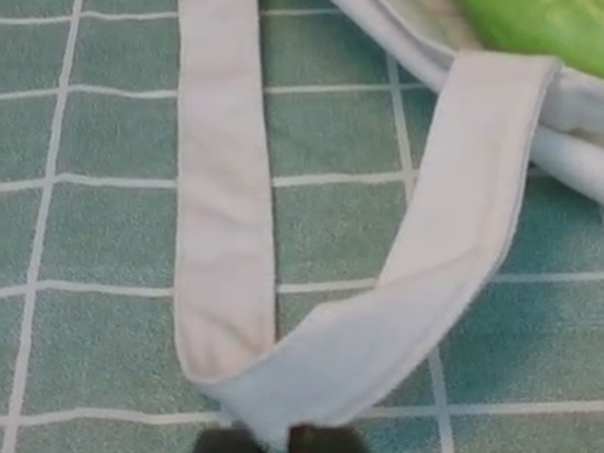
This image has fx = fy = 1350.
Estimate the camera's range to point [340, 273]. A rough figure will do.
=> Around 32 centimetres.
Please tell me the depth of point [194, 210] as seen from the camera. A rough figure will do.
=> Depth: 33 centimetres.
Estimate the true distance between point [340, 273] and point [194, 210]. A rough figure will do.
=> 4 centimetres
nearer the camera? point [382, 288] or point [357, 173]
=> Closer: point [382, 288]
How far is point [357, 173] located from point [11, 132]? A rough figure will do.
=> That's roughly 9 centimetres.
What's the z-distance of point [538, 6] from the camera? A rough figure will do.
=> Maybe 33 centimetres.
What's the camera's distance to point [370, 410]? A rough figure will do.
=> I'd estimate 29 centimetres.
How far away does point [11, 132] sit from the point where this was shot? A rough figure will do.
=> Maybe 36 centimetres.
